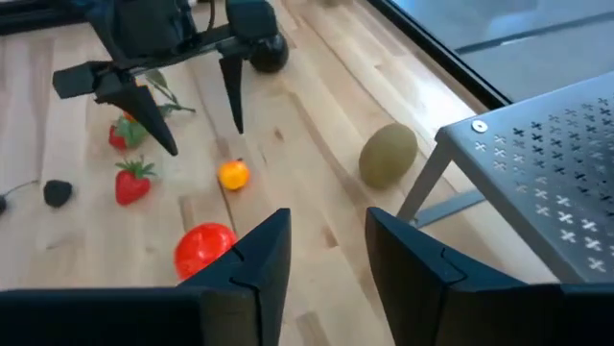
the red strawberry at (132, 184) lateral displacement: Left 7 inches.
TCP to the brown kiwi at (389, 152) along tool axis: 8 inches.
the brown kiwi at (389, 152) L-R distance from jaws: Right 3 inches.
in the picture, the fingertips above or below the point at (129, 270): Above.
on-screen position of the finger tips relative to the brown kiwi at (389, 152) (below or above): Below.
